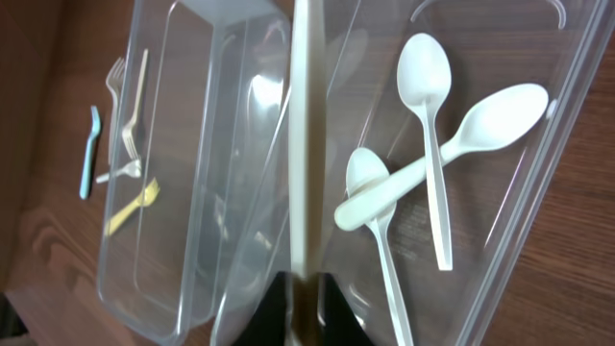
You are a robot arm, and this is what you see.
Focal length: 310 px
Which is the more faraway one, the surface at (342, 222) or the surface at (536, 180)?
A) the surface at (342, 222)
B) the surface at (536, 180)
=> A
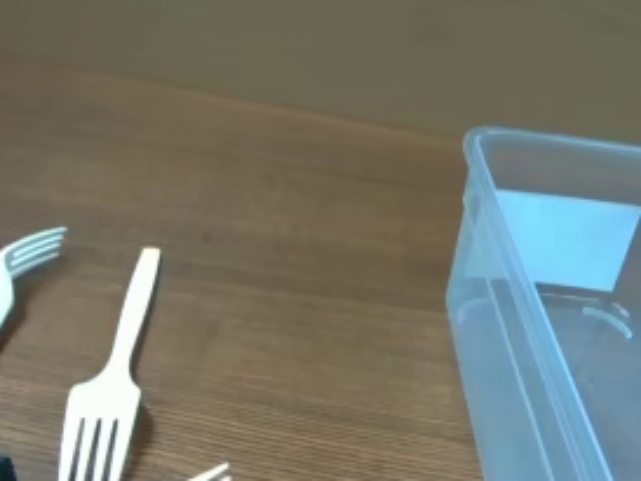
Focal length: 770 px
Which is the more faraway one, the surface at (15, 240) or the surface at (196, 472)?
A) the surface at (15, 240)
B) the surface at (196, 472)
=> A
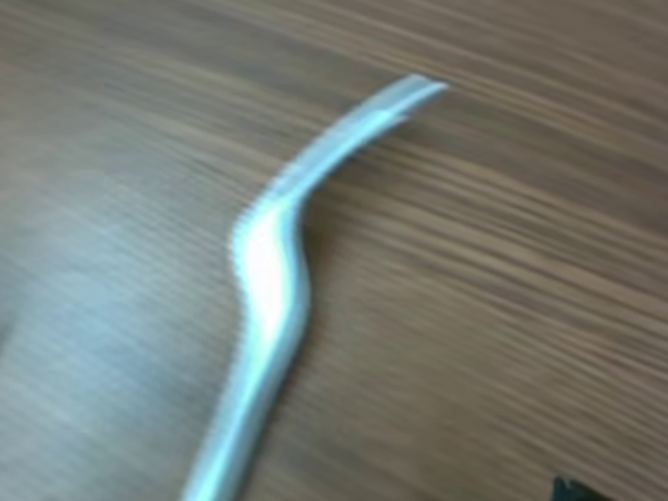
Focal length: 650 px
Which is the more faraway one, the surface at (352, 381) or the surface at (586, 5)?
A) the surface at (352, 381)
B) the surface at (586, 5)
=> B
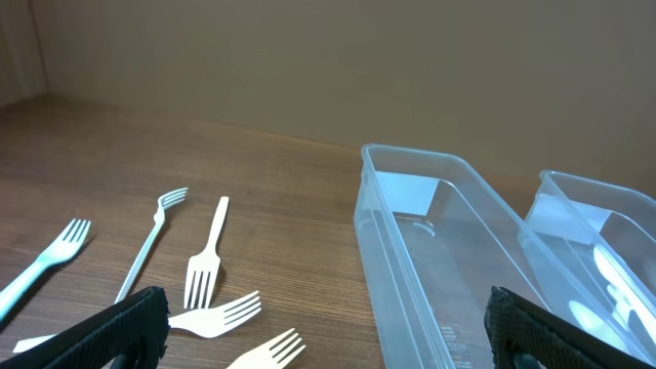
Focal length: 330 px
Which is the more faraway one, the surface at (128, 311) or the surface at (336, 64)?
A) the surface at (128, 311)
B) the surface at (336, 64)
=> B
